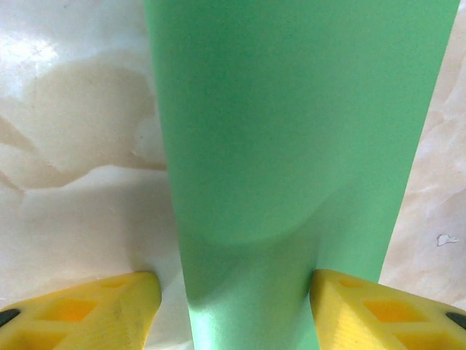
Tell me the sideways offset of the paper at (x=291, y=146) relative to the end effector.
Best guess: 0.016 meters to the right.

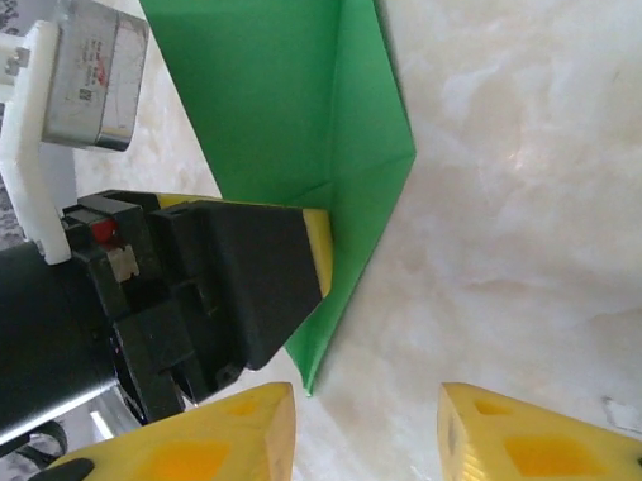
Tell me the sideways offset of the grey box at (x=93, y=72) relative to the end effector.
Best guess: 0.084 meters to the left.

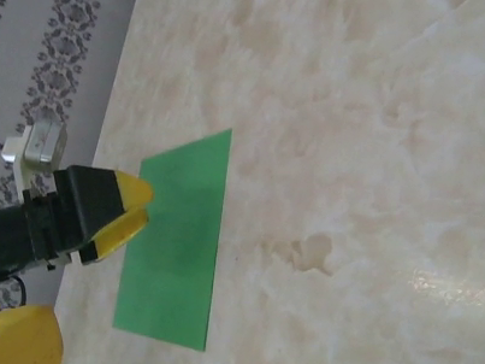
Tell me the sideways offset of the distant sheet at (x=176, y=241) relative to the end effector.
Best guess: 0.113 meters to the left.

